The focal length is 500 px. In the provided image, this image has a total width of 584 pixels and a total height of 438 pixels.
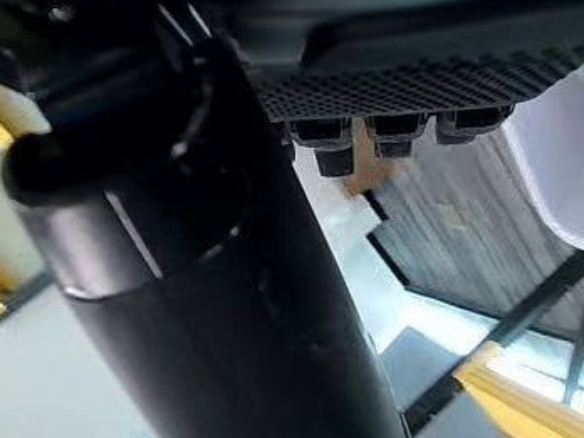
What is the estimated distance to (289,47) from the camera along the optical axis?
65 mm

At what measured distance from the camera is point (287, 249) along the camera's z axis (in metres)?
0.061

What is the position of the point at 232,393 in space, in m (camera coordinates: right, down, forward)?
(-0.007, 0.021, 0.059)

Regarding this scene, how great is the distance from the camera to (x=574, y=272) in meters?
0.796

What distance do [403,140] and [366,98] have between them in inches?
1.85

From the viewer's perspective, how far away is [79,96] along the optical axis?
5.8cm

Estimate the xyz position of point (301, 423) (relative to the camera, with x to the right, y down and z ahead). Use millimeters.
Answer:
(1, 26, 62)

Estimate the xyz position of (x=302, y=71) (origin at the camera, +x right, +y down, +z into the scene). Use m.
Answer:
(0.002, -0.019, 0.071)

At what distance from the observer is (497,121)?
0.104m

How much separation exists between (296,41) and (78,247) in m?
0.034

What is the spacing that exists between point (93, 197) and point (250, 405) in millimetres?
29

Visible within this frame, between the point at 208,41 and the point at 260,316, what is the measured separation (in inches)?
1.22

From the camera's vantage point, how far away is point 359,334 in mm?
68

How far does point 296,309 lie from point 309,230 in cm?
1.0

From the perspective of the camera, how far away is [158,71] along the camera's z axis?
0.059 metres

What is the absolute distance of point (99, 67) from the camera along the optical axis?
5.8 centimetres

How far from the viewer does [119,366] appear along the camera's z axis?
0.061m
